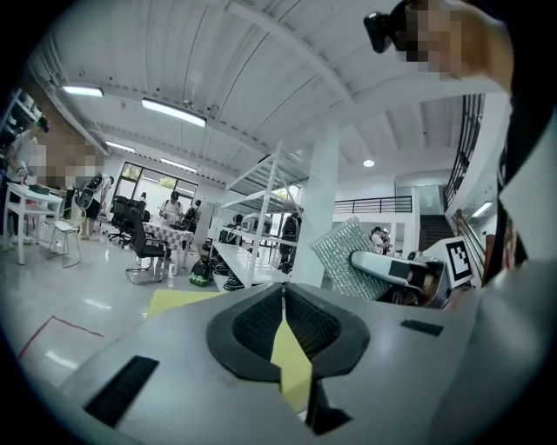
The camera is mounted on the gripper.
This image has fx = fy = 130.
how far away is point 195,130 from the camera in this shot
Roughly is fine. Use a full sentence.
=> Point 195,130 appears at a camera distance of 92 in.
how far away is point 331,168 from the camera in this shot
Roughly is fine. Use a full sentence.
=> Point 331,168 appears at a camera distance of 54 in.
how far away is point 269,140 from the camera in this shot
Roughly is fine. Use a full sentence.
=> Point 269,140 appears at a camera distance of 98 in.
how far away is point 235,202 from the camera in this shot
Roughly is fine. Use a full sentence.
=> Point 235,202 appears at a camera distance of 76 in.
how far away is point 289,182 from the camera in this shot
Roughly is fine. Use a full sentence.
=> Point 289,182 appears at a camera distance of 77 in.
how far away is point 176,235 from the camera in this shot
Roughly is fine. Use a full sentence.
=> Point 176,235 appears at a camera distance of 74 in.
